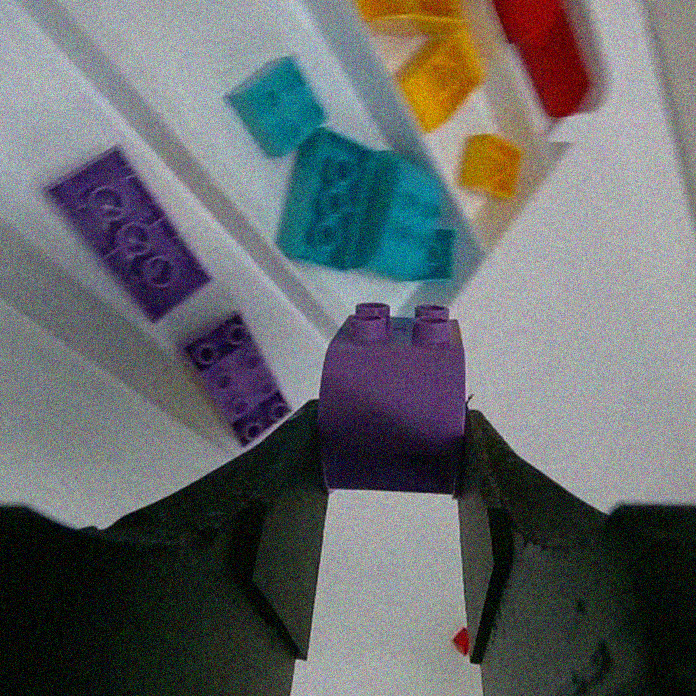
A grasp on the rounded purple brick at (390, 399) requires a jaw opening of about 3.2 centimetres.
